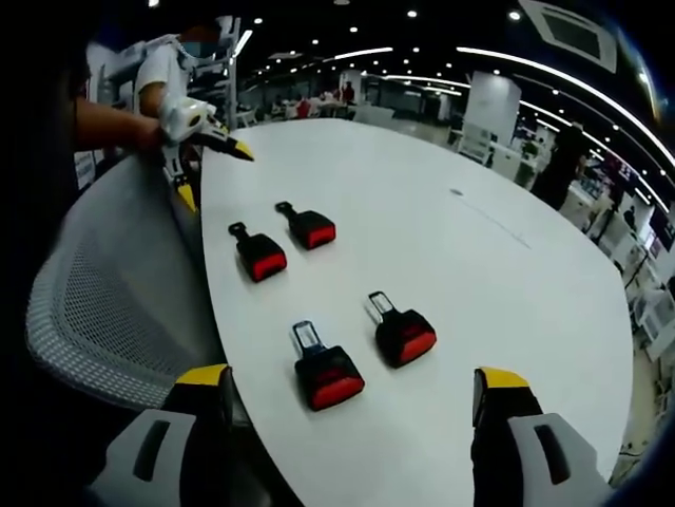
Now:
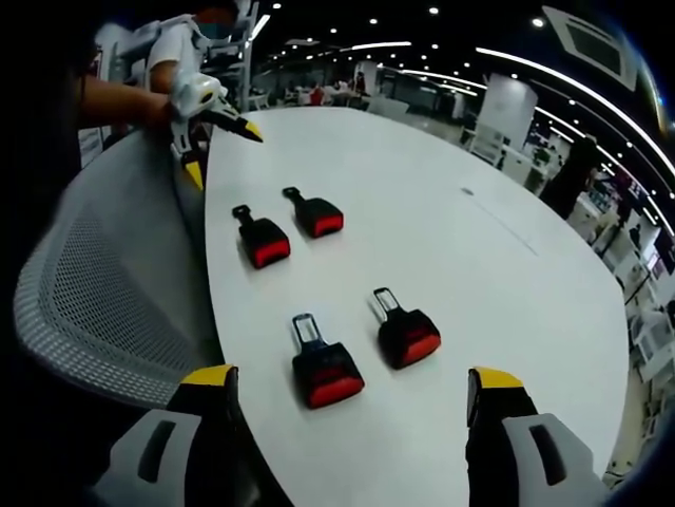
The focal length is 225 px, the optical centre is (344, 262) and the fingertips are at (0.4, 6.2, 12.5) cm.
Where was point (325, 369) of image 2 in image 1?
[326, 372]
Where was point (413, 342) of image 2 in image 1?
[409, 341]
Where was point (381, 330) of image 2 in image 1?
[377, 331]
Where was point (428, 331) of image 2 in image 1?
[423, 329]
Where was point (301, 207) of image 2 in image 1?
[294, 220]
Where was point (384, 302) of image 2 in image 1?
[379, 305]
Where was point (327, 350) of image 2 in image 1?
[327, 353]
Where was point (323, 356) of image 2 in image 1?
[323, 359]
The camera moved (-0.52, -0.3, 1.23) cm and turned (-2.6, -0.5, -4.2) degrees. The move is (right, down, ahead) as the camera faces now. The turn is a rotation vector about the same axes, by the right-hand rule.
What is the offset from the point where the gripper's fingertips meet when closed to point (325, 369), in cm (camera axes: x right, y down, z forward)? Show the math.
Same point in image 1: (326, 372)
Lens distortion: small
Without the rotation = (326, 372) rotated by (2.6, 0.5, 4.2) degrees = (321, 358)
Parallax in y = 358 - 369 = -11 px
Pixels from centre = 358 - 262 = 96 px
Depth = (focal length * move down - pixels from centre * move ahead) / parallax = (225 * (-0.3) - 96 * 1.23) / (-11) = (-67.5 - 118.08) / (-11) = -185.58 / (-11) = 16.9 cm
Right of the camera ~ -1.5 cm
Down from the camera ~ 8.8 cm
From the fingertips = (right, down, depth) - fingertips = (-1.5, 8.8, 16.9) - (0.4, 6.2, 12.5) = (-1.9, 2.6, 4.4) cm
Is that point where the fingertips would close? no
